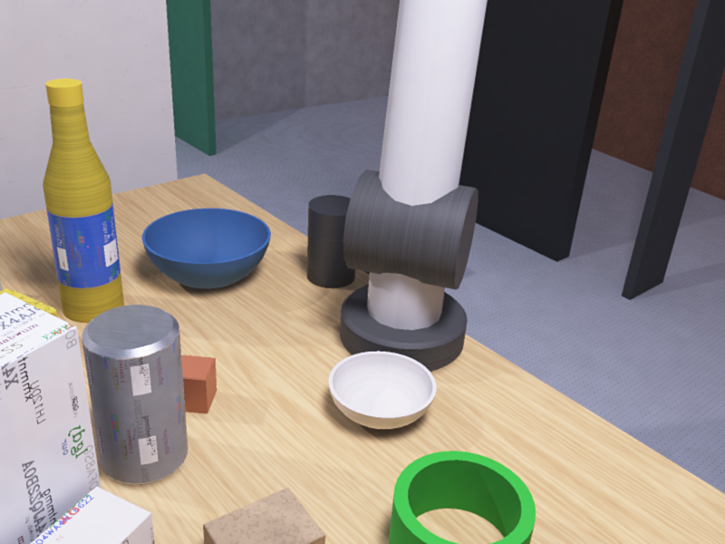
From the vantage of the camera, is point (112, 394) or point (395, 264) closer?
point (112, 394)

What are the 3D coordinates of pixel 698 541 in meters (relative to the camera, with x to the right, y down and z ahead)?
(0.243, 0.195, 0.546)

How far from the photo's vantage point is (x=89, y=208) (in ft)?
2.280

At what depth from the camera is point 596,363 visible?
2046 millimetres

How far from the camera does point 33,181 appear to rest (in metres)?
1.061

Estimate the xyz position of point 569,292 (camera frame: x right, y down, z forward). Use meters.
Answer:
(0.653, 0.064, 2.381)

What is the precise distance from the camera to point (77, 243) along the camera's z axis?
2.316 ft

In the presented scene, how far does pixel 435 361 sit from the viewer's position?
70.1 centimetres

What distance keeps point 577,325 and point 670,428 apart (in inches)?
18.23

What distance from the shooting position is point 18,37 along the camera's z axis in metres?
0.973

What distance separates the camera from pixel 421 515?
55.3cm

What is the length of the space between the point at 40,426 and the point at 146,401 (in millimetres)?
81

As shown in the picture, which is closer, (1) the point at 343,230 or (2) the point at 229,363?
(2) the point at 229,363

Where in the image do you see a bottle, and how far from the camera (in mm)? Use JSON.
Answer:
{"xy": [80, 210], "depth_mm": 692}

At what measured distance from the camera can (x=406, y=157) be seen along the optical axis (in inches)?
25.30

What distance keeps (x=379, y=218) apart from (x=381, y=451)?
0.644ft

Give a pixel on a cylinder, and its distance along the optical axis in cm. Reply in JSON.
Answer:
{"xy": [327, 242], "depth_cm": 80.8}

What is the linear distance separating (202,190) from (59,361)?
24.42 inches

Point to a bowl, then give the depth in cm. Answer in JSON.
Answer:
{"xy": [207, 245], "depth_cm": 87.9}

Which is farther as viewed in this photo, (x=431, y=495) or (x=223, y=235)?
(x=223, y=235)
